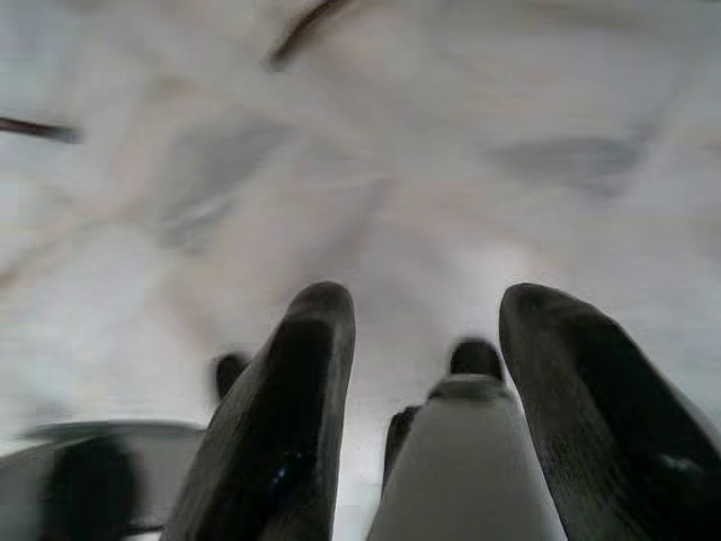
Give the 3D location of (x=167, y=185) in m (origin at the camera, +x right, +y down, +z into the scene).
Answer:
(-0.320, -0.130, 0.747)

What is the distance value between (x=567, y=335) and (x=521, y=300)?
23 mm

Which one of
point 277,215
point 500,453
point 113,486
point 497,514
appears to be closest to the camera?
point 497,514

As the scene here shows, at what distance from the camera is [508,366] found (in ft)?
0.350

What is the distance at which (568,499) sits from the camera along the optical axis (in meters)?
0.066

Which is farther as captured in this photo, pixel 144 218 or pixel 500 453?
pixel 144 218

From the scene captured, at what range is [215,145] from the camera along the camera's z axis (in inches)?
29.15

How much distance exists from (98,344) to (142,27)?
1.770 feet

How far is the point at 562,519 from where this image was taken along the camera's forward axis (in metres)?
0.068

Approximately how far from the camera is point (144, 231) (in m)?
0.746

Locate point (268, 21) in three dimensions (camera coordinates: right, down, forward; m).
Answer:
(-0.150, -0.397, 0.738)

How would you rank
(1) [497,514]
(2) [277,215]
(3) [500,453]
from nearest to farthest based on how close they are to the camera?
(1) [497,514] → (3) [500,453] → (2) [277,215]

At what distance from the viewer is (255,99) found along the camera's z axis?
0.736 metres

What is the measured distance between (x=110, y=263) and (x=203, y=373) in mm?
252

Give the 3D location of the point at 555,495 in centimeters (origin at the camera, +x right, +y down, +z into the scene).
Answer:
(3.2, 3.7, 7.2)

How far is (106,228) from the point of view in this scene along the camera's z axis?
29.84 inches

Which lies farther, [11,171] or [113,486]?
[11,171]

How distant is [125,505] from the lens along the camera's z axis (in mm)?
267

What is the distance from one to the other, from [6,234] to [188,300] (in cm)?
37.5

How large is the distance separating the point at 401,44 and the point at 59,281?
69.4cm

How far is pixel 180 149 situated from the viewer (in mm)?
748

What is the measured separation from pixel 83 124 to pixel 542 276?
0.782 meters

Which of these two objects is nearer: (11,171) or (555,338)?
(555,338)
